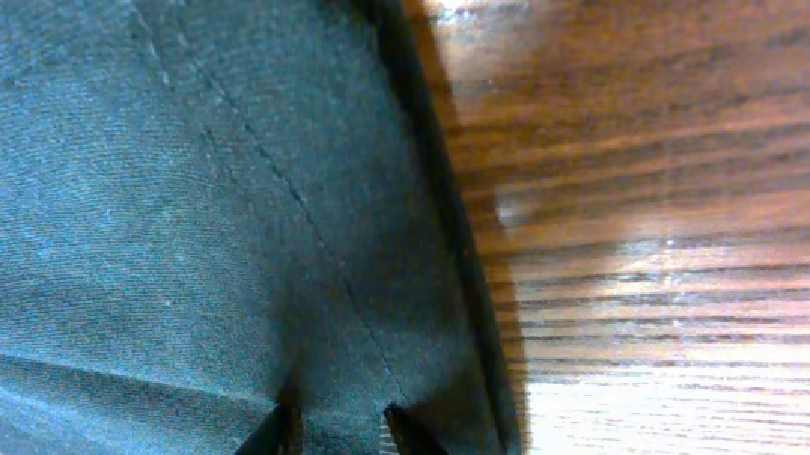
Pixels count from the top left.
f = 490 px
* **the cloth at (166,231) separation from fingertips:** 0.050 m.
